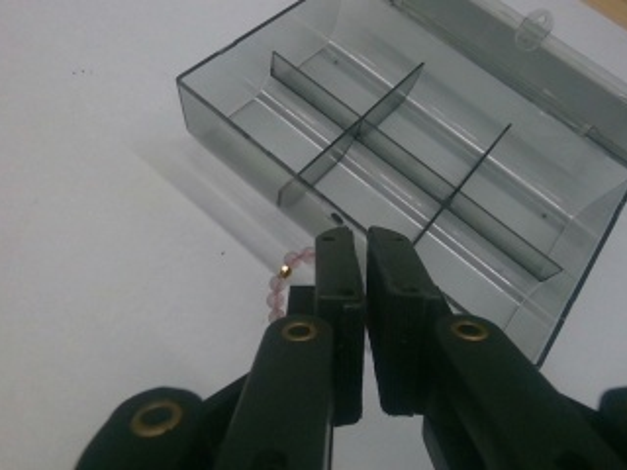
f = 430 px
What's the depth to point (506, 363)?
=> Estimated at 6.2 cm.
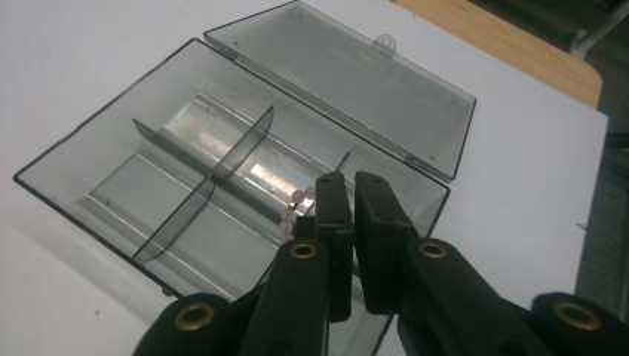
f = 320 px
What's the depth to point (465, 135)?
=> Estimated at 24.2 cm.
